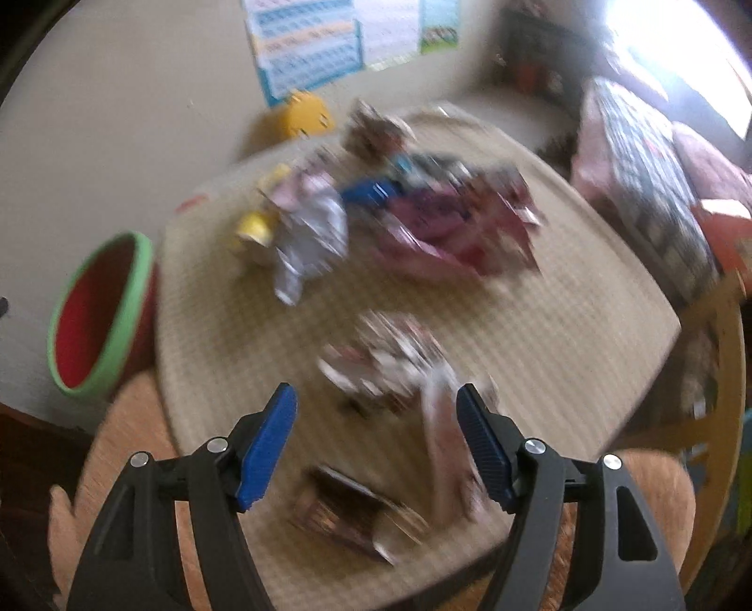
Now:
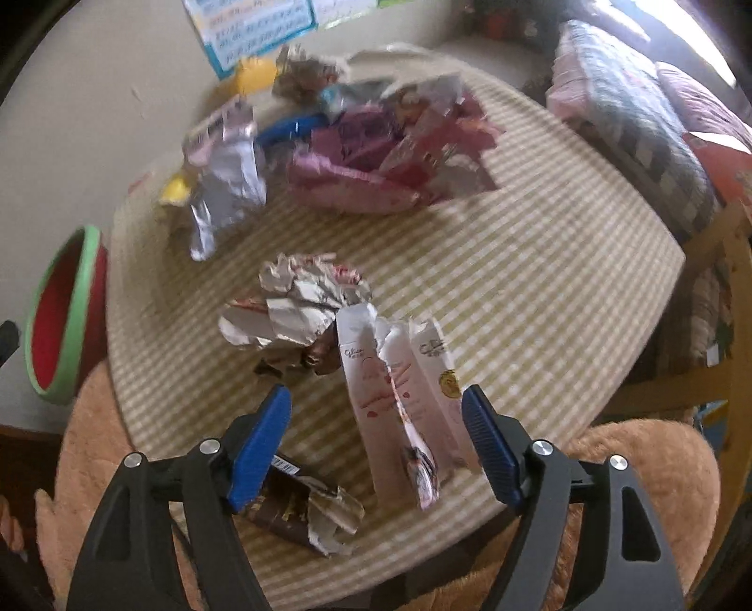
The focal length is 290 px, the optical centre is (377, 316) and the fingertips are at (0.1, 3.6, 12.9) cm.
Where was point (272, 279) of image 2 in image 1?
[375, 336]
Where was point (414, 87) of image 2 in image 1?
[482, 174]
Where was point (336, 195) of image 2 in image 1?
[415, 266]
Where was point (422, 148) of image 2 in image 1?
[485, 232]
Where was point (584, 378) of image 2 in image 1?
[591, 426]
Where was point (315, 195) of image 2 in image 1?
[400, 264]
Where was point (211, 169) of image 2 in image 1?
[301, 218]
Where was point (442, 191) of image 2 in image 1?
[495, 269]
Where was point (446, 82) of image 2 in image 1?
[507, 172]
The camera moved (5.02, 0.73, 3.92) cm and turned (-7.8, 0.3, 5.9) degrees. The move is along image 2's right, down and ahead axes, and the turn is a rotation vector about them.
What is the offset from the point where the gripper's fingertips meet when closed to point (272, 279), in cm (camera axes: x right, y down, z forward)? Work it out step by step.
Same point in image 1: (375, 336)
Lens distortion: small
Corrected for the turn = (375, 336) rotated by (7.8, -0.3, -5.9) degrees = (374, 297)
Parallax in x = 374 - 272 = 102 px
Pixels from centre = 374 - 377 = -3 px
Depth = (focal length × move right - pixels from centre × move ahead) / parallax = (290 × 5.02 - (-3) × 3.92) / 102 = (1455.8 - (-11.76)) / 102 = 1467.56 / 102 = 14.4 cm
Right of the camera ≈ -5.5 cm
Down from the camera ≈ -1.9 cm
Offset = (right, down, depth) - fingertips = (-5.5, -1.9, 14.4) - (0.1, 3.6, 12.9) = (-5.6, -5.5, 1.5) cm
Is that point where the fingertips would close? no
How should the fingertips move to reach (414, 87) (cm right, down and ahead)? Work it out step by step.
Same point in image 1: (482, 174)
Lens distortion: too large to triangulate
Estimated depth ≈ 16.7 cm
Right of the camera ≈ 2.9 cm
Down from the camera ≈ -17.4 cm
Offset = (right, down, depth) - fingertips = (2.9, -17.4, 16.7) - (0.1, 3.6, 12.9) = (2.8, -21.0, 3.8) cm
Is that point where the fingertips would close? no
